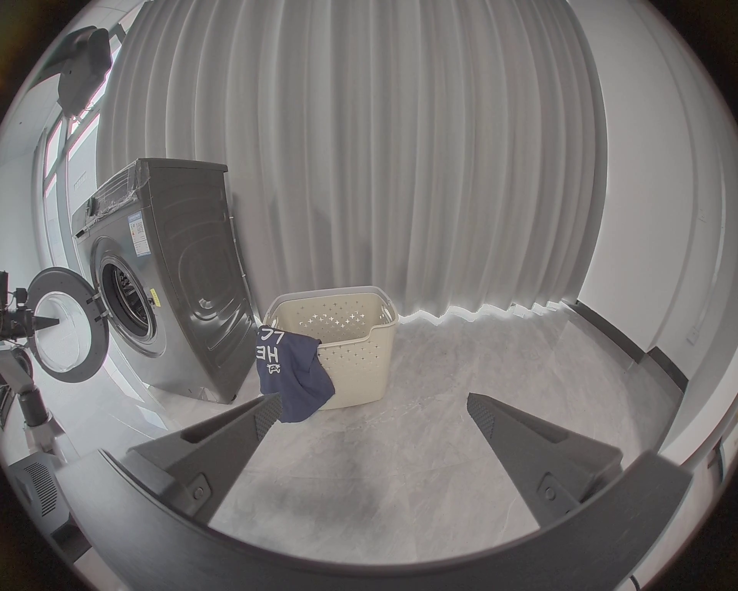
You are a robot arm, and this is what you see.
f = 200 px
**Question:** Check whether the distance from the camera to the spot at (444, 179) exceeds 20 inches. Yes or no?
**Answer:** Yes.

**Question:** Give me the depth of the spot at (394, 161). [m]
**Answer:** 0.765

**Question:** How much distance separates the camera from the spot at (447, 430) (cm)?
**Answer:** 55.5

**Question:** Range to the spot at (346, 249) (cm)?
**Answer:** 94.0

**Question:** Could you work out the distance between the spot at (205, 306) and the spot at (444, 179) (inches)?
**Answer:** 43.0

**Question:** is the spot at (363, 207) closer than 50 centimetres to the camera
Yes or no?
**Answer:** No.

